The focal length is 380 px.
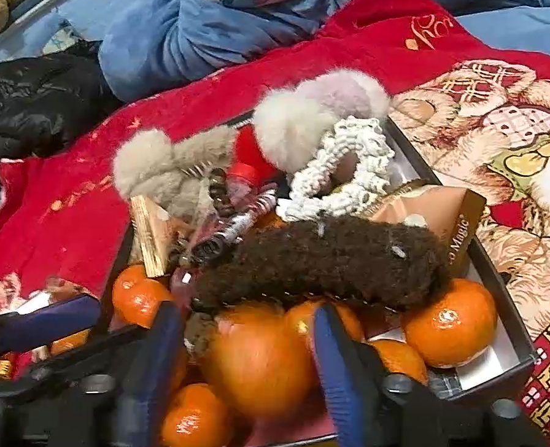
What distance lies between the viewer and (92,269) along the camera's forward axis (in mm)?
330

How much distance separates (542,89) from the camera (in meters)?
0.23

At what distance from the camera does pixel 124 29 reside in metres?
0.70

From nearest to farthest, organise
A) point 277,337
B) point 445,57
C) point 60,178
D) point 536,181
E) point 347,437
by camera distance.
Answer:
point 347,437 < point 277,337 < point 536,181 < point 445,57 < point 60,178

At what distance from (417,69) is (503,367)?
31.7 centimetres

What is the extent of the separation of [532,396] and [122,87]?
0.88 metres

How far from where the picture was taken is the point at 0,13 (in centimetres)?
95.6

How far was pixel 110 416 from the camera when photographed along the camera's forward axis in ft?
0.22

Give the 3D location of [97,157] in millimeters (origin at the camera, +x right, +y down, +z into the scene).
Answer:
(-322, -120, 628)

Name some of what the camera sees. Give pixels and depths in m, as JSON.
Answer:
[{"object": "dark shallow tray", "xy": [515, 344], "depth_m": 0.116}, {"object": "black jacket", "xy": [18, 111], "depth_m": 0.707}, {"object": "blurred mandarin", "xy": [258, 363], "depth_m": 0.133}, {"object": "brown fuzzy clip", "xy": [319, 268], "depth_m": 0.141}]

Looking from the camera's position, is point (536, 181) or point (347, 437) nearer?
point (347, 437)

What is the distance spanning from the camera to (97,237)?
0.38m

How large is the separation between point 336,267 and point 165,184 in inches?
6.23

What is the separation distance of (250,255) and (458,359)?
0.313 feet

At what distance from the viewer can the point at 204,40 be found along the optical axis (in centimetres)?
65.6

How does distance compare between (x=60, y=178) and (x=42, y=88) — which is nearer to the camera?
(x=60, y=178)

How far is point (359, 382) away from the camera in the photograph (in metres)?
0.08

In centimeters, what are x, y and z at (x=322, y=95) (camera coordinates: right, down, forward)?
(3.0, -7.8, 22.1)
